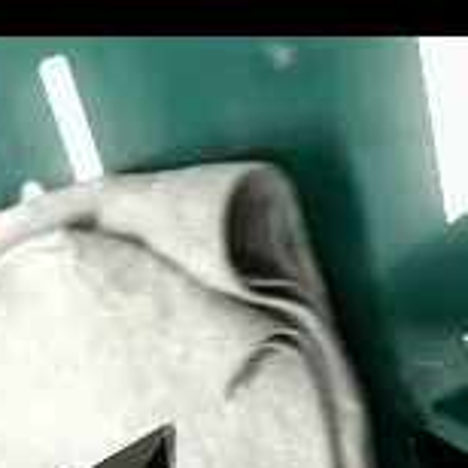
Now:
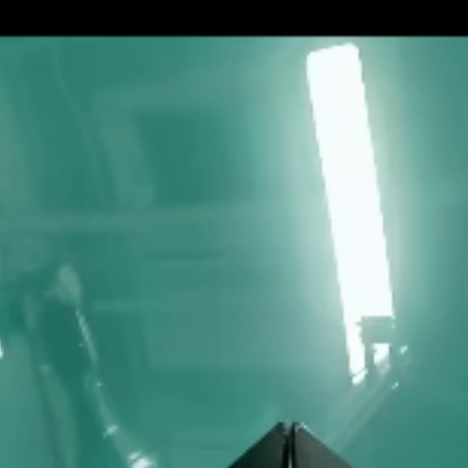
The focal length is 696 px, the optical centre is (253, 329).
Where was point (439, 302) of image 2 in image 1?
out of view
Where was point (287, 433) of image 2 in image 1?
on the gripper
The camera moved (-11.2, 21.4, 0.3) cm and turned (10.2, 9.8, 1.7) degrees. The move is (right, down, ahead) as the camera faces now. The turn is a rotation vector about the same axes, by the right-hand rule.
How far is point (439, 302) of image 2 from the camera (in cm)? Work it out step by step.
In image 1: out of view, so can't triangulate
Estimated depth ≈ 27.2 cm
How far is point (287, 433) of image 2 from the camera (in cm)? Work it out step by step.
In image 1: it moves with the camera, so can't triangulate
Estimated depth ≈ 15.9 cm
